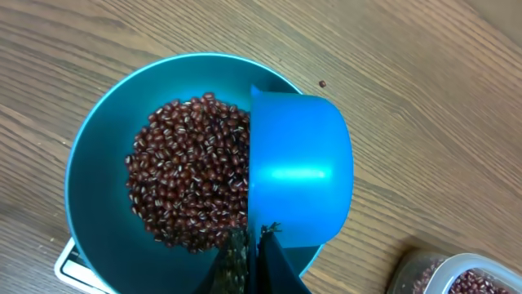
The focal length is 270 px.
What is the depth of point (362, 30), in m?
0.296
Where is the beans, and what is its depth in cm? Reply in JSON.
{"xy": [189, 173], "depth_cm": 20.3}
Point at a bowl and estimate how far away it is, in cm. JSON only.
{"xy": [96, 176], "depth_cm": 16.9}
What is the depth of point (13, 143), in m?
0.230
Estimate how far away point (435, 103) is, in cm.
31.5
